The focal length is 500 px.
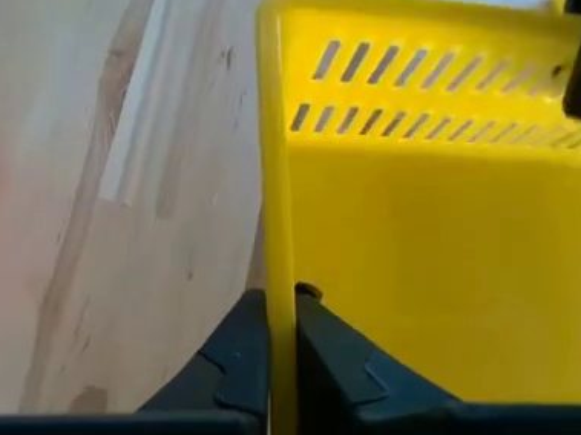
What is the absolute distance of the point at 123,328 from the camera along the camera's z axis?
0.24 meters

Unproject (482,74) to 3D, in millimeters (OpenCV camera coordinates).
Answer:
(52, -39, 144)

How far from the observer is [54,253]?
0.768 feet

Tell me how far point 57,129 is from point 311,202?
0.16 meters

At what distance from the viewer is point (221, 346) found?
0.248 feet

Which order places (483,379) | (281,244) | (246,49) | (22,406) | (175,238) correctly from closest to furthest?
(281,244)
(483,379)
(22,406)
(175,238)
(246,49)

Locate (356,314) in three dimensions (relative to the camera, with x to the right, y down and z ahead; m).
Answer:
(0.020, 0.031, 0.160)

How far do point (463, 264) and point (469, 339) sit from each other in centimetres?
2.5

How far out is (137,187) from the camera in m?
0.26

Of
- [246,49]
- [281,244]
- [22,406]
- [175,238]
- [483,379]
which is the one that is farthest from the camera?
[246,49]

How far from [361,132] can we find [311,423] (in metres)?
0.11

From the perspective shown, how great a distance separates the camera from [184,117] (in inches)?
10.96

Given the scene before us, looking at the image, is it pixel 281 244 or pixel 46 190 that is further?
pixel 46 190

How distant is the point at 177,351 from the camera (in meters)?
0.25

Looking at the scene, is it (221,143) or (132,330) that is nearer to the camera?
(132,330)

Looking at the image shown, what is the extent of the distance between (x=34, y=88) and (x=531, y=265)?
0.24 m

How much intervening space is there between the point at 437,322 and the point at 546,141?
0.242 ft

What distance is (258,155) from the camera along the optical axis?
0.29 m

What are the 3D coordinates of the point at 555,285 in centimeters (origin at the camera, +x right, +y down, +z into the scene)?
(9.2, 2.4, 18.6)

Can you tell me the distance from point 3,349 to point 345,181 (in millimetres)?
175

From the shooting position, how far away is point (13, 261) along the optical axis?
0.23m

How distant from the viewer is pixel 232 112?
0.955 ft

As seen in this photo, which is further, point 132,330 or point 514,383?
point 132,330
